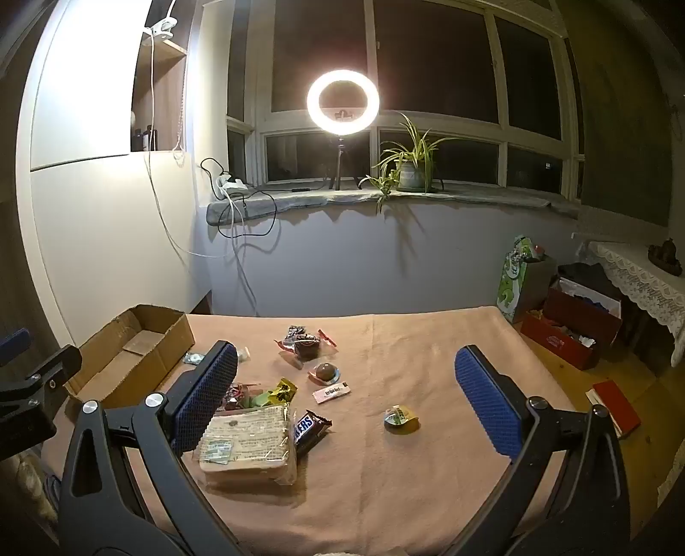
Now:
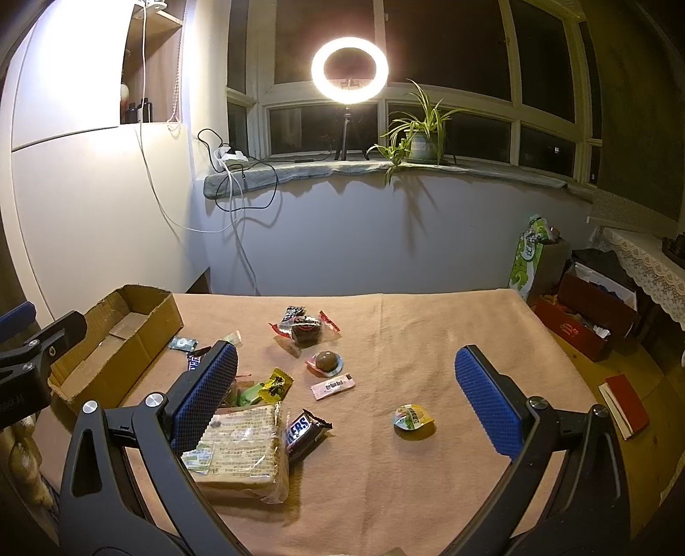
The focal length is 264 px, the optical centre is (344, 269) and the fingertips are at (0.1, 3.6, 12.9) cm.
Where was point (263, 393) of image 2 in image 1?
[272, 398]
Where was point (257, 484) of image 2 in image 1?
[272, 468]
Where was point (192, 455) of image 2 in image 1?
[213, 449]
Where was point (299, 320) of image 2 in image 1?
[300, 337]
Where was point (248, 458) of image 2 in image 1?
[263, 447]
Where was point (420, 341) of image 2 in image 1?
[408, 354]
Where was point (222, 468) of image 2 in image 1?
[242, 456]
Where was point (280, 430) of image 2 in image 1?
[289, 424]
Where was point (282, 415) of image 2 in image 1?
[290, 413]
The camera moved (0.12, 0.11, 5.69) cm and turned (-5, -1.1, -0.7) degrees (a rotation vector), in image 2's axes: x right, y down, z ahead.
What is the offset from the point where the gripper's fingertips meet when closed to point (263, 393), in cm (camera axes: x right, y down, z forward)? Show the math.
Same point in image 1: (272, 398)
Lens distortion: too large to triangulate
Estimated depth ≈ 25.8 cm
Right of the camera ≈ -8.9 cm
Down from the camera ≈ 13.8 cm
Offset = (right, down, depth) - fingertips = (-8.9, 13.8, 25.8) - (0.1, 3.6, 12.9) = (-9.0, 10.2, 12.9) cm
Between the fingers? no
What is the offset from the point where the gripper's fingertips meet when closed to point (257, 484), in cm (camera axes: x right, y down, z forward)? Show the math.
Same point in image 1: (272, 468)
Lens distortion: too large to triangulate
Estimated depth ≈ 13.6 cm
Right of the camera ≈ -6.3 cm
Down from the camera ≈ 15.7 cm
Offset = (right, down, depth) - fingertips = (-6.3, 15.7, 13.6) - (0.1, 3.6, 12.9) = (-6.4, 12.1, 0.7) cm
Between the fingers? no
